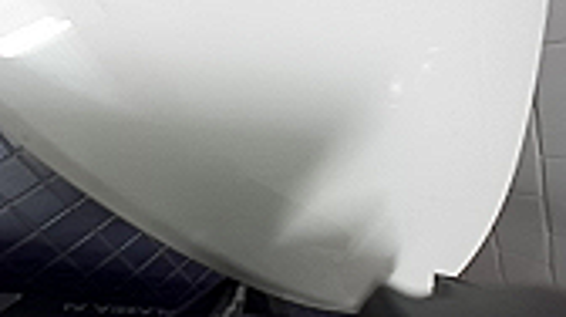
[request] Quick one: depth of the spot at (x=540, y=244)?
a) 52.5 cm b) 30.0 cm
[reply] a
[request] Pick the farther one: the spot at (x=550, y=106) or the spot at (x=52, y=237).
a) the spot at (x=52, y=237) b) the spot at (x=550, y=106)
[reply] a
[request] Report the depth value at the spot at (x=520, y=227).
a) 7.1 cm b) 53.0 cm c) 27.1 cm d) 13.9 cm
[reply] b
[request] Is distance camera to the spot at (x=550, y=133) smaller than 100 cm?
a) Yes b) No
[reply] a
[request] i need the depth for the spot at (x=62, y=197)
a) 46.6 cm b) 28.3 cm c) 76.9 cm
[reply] a
